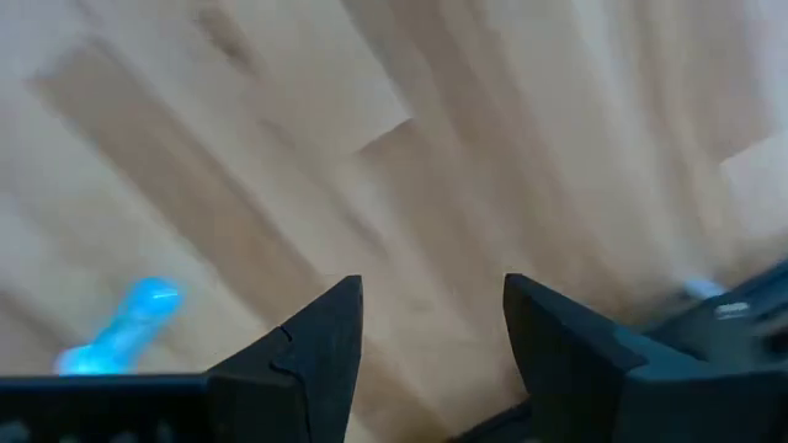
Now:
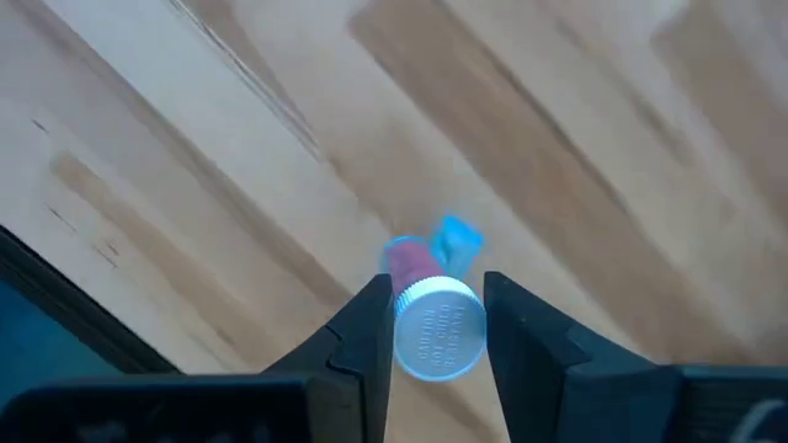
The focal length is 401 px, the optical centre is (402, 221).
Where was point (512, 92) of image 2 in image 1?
[215, 177]
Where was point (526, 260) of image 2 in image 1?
[232, 318]
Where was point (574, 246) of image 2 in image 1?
[278, 312]
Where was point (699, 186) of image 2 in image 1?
[397, 280]
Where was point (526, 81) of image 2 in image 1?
[229, 169]
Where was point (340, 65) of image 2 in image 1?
[22, 121]
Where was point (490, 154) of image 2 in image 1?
[193, 227]
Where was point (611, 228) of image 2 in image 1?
hidden
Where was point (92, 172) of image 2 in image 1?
out of view
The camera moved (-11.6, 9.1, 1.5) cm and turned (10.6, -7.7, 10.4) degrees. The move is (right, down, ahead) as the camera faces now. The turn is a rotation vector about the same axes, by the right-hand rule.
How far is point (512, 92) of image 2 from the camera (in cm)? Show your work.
In image 1: (215, 177)
Lens distortion: small
Without the rotation = (215, 177) rotated by (-10.6, 7.7, -10.4) degrees = (278, 280)
Disparity in x = 278 - 512 = -234 px
Pixels from centre = 278 - 402 = -124 px
Depth = (focal length * move right - pixels from centre * move ahead) / disparity = (401 * (-11.6) - (-124) * 1.5) / (-234) = (-4651.6 - (-186)) / (-234) = -4465.6 / (-234) = 19.1 cm
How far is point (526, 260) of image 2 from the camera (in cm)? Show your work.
In image 1: (232, 318)
Lens distortion: small
Without the rotation = (232, 318) rotated by (-10.6, 7.7, -10.4) degrees = (310, 420)
Disparity in x = 310 - 526 = -216 px
Pixels from centre = 310 - 402 = -92 px
Depth = (focal length * move right - pixels from centre * move ahead) / disparity = (401 * (-11.6) - (-92) * 1.5) / (-216) = (-4651.6 - (-138)) / (-216) = -4513.6 / (-216) = 20.9 cm
